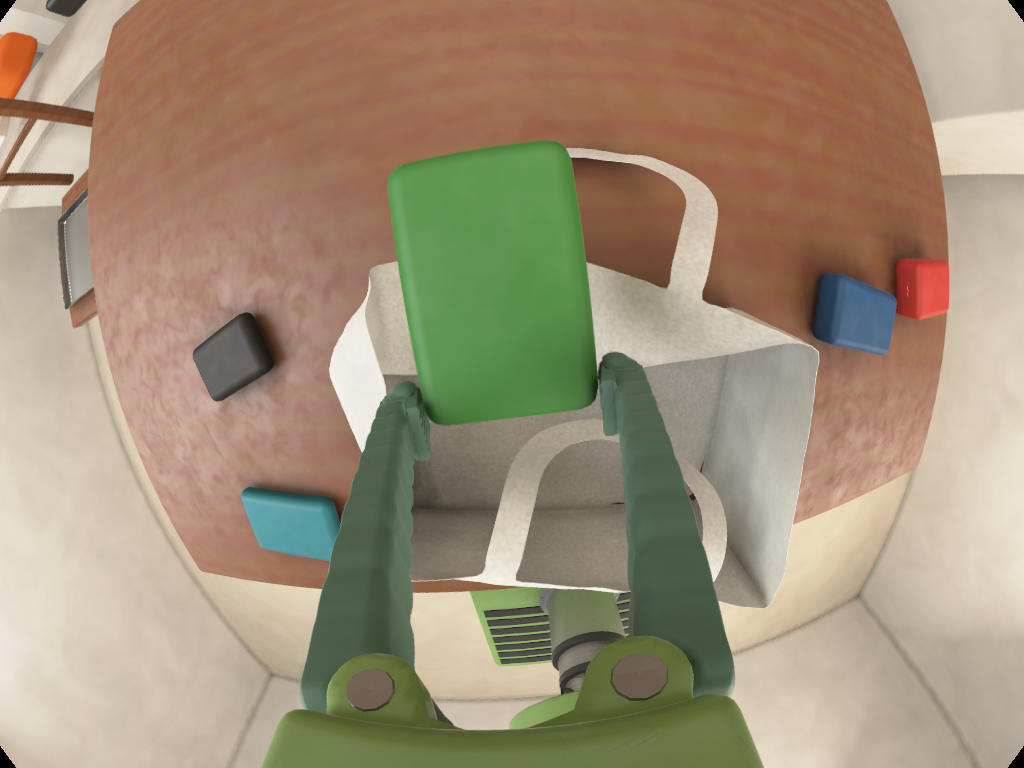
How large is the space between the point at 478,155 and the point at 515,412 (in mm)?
137

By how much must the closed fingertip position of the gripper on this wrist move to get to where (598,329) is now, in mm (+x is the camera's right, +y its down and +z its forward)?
(74, -56, 82)

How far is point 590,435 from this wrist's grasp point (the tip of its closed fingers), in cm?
13.8

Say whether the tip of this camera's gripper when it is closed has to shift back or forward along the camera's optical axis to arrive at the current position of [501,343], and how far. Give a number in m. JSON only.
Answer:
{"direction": "back", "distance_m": 0.042}

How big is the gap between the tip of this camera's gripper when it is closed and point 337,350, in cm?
17.4

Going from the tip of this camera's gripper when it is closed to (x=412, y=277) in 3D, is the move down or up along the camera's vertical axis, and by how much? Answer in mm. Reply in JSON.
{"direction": "up", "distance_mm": 64}

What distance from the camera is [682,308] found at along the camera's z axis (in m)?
0.247

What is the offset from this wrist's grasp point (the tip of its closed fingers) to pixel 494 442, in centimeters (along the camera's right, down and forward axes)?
(-2.0, 5.7, 19.3)

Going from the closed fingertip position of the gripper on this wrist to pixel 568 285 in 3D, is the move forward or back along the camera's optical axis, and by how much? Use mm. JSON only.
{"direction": "back", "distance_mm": 51}

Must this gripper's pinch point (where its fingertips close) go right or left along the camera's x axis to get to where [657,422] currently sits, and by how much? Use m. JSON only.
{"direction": "right", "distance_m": 0.057}

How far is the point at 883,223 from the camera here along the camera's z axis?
0.333 m

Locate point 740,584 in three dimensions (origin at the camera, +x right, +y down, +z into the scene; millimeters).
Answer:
(242, 213, 310)

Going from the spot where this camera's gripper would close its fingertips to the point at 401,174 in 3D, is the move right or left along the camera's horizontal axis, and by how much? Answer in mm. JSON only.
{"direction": "left", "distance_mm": 57}

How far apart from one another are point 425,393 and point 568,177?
137mm

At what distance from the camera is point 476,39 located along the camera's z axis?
0.947ft

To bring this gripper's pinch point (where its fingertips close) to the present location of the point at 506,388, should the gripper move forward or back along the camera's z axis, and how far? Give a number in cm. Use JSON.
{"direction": "back", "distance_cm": 3.6}

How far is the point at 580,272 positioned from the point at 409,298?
0.290 feet

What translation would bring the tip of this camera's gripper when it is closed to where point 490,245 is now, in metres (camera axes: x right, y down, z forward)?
(-0.011, -0.077, -0.056)

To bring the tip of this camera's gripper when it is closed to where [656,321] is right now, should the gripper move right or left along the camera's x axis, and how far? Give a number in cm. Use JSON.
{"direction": "right", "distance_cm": 10.9}

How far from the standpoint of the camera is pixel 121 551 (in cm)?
109.2
